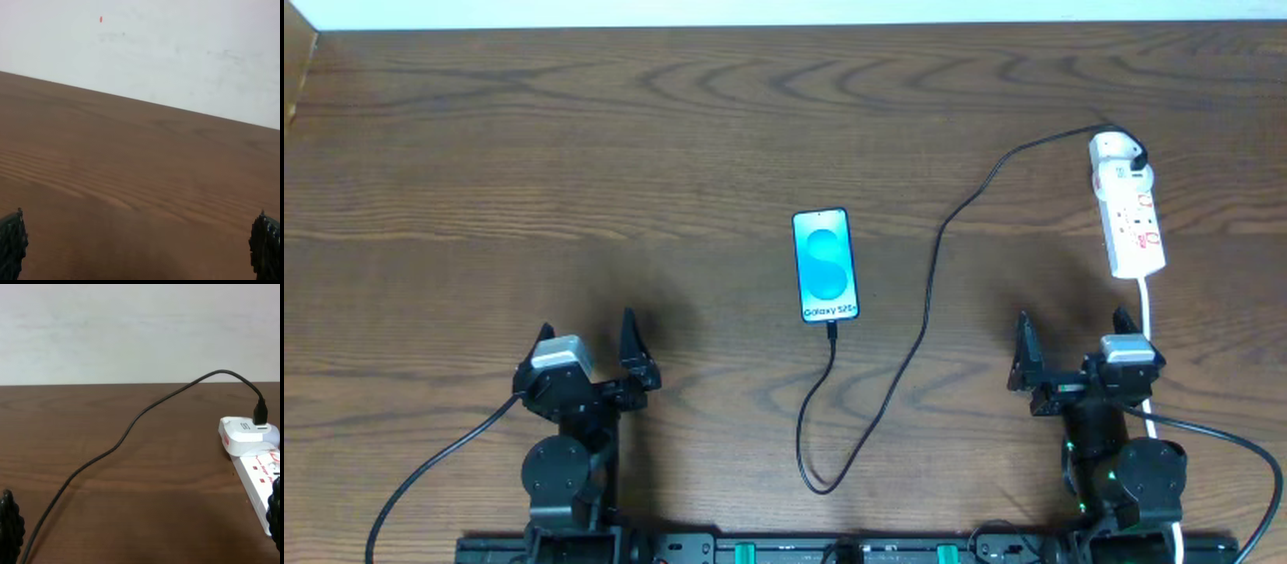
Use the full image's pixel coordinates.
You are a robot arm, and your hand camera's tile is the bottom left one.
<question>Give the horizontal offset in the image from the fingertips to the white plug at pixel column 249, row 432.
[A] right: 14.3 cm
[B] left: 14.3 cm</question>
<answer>A</answer>
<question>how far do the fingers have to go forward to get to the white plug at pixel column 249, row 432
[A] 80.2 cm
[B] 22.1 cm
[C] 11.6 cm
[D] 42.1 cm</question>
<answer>B</answer>
